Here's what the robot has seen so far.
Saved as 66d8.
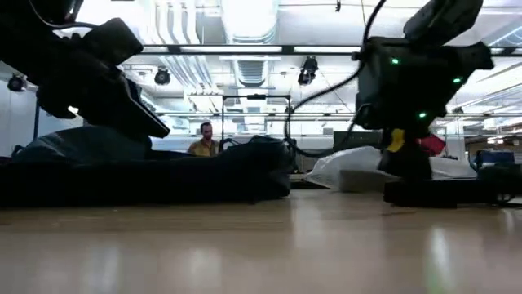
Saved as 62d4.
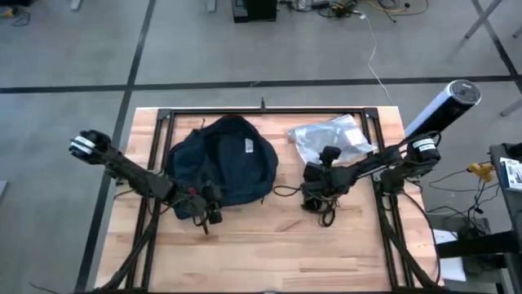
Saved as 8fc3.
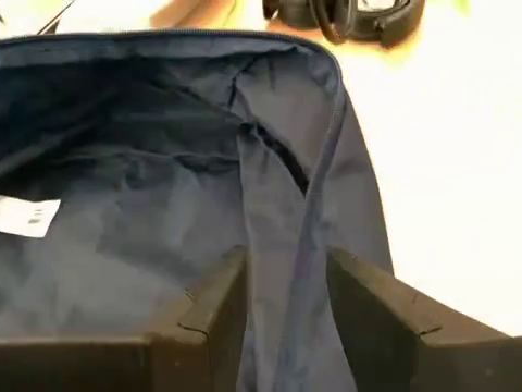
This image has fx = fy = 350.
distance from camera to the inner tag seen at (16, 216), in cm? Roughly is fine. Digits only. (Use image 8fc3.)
26
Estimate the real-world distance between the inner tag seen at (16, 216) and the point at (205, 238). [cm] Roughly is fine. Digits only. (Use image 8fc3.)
16
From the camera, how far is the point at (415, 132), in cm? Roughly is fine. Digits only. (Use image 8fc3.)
26
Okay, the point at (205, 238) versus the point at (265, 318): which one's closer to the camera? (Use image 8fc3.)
point at (265, 318)
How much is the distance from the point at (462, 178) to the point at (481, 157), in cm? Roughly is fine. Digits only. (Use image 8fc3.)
2
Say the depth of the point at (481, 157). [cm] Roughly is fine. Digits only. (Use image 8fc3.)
23
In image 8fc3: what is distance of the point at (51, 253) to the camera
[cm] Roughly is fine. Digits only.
24
